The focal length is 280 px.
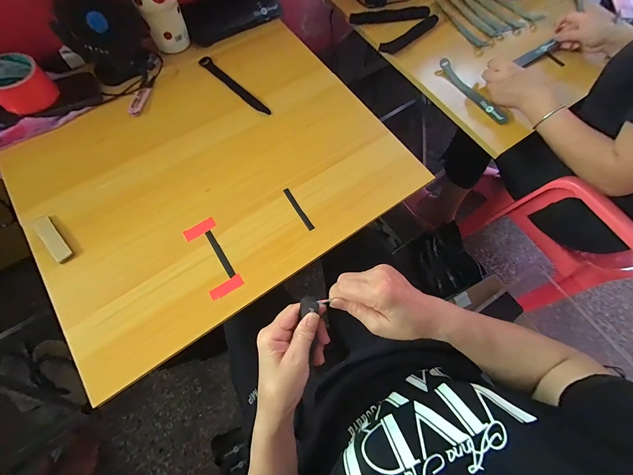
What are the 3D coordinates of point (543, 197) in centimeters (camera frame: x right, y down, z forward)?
(53.0, -9.4, 64.4)

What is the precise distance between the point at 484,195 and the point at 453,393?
1066mm

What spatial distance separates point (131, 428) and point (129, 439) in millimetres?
27

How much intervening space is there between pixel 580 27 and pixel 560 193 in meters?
0.384

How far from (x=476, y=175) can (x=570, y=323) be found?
69.2 cm

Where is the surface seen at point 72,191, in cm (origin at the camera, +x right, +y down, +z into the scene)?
(-39.2, -7.4, 44.3)

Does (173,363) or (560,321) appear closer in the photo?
(173,363)

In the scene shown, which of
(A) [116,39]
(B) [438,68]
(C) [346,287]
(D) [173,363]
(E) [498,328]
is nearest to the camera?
(C) [346,287]

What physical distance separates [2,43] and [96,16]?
0.190 metres

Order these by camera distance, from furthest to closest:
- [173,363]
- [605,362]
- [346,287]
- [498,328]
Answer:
[605,362], [173,363], [498,328], [346,287]

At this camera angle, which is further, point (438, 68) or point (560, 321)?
point (560, 321)

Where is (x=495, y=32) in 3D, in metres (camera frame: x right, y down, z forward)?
(0.448, -0.512, 0.689)

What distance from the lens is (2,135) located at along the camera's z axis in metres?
0.468

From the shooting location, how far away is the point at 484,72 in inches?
23.40

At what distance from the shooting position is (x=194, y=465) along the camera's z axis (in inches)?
30.56

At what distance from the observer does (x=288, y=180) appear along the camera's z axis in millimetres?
537

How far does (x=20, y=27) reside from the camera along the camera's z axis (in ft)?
1.556

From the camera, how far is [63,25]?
1.493ft

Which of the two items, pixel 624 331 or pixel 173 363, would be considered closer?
pixel 173 363

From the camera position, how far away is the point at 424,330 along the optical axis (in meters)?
0.294

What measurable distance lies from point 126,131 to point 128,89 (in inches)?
4.06

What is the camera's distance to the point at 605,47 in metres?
0.620

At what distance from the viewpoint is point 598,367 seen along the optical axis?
0.321m
